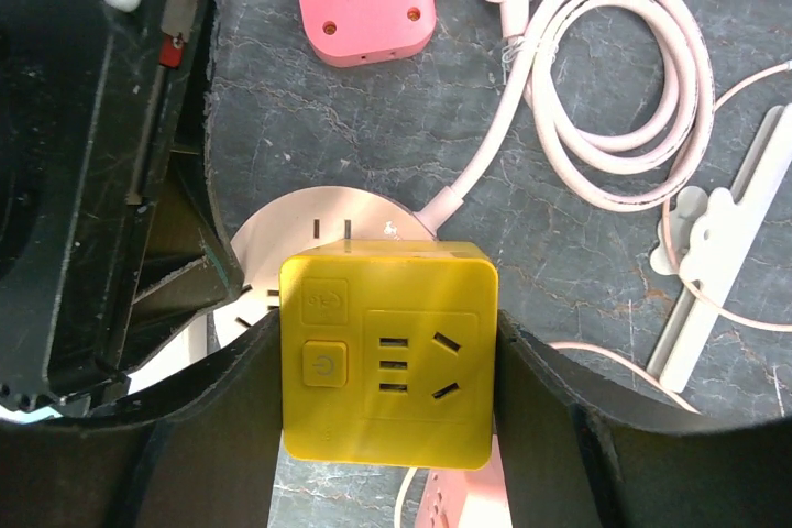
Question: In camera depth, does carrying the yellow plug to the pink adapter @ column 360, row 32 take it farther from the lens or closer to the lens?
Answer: farther

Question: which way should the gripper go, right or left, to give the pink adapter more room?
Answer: right

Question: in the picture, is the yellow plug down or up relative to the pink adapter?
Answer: down

